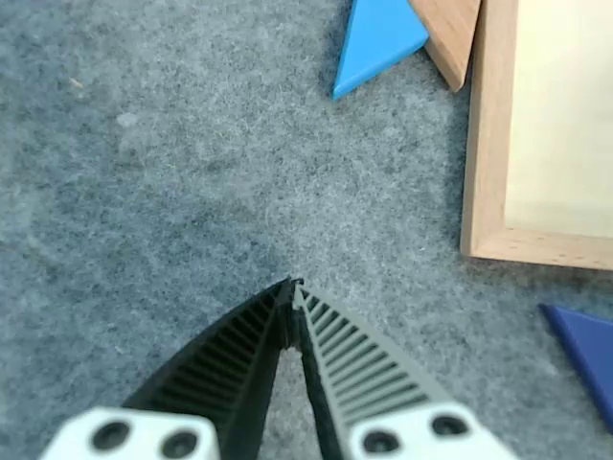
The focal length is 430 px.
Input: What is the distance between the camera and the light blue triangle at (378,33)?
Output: About 13.0 cm from the camera.
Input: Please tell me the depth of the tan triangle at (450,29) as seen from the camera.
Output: The camera is 13.1 cm from the tan triangle at (450,29).
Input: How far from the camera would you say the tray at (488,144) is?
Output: Estimated at 13.0 cm.
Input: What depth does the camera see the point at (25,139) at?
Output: 13.3 cm, roughly.
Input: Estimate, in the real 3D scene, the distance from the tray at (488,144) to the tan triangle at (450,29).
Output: Straight line: 3.6 cm.
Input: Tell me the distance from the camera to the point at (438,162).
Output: The point at (438,162) sits about 13.7 cm away.
